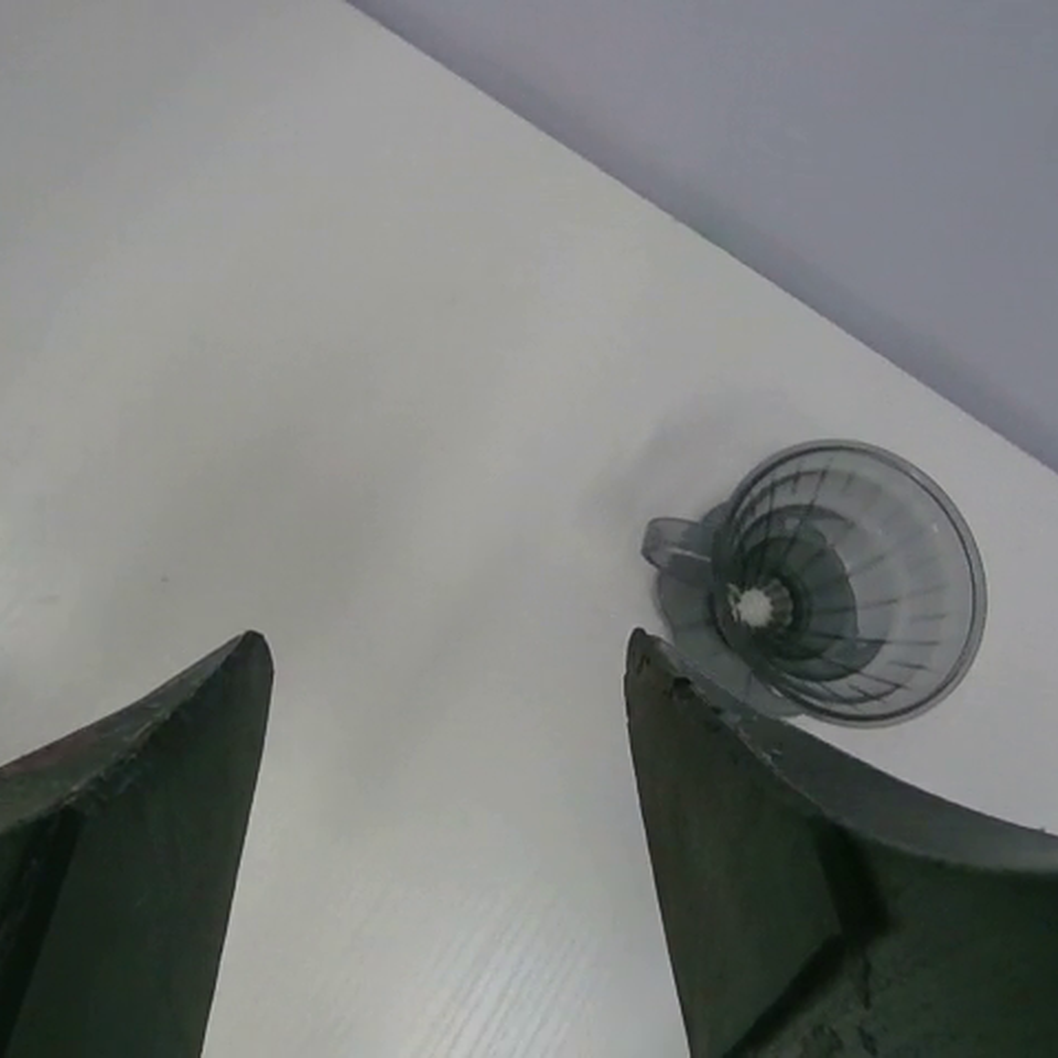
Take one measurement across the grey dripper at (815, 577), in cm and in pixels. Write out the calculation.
True span ≈ 10.1 cm
Opposite edges: (757, 469), (893, 721)
Span in the image = √((893 − 757)² + (721 − 469)²) = 286 px
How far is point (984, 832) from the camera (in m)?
0.071
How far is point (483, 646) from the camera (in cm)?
37.2
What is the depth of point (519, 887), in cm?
35.2
